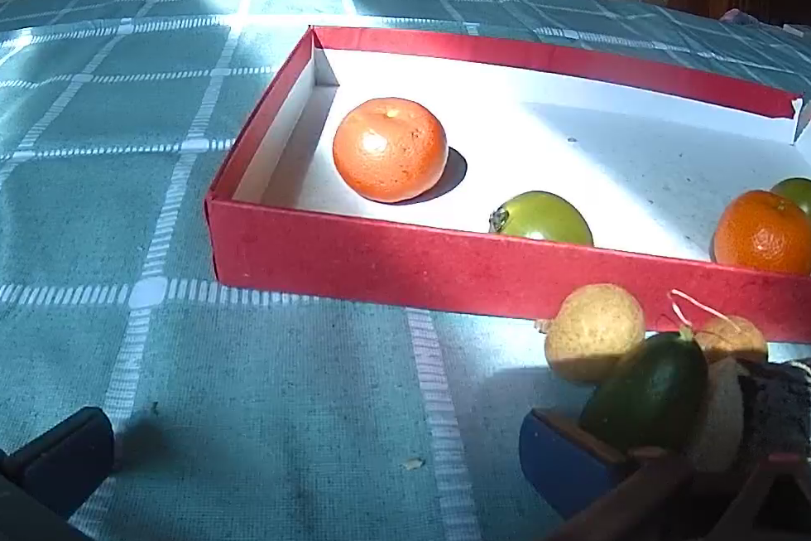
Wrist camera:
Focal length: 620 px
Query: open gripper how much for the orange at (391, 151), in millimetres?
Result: The orange at (391, 151) measures 43 millimeters across.
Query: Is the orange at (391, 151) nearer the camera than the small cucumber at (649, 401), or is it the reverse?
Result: Depth-wise, of the orange at (391, 151) and the small cucumber at (649, 401), the nearer is the small cucumber.
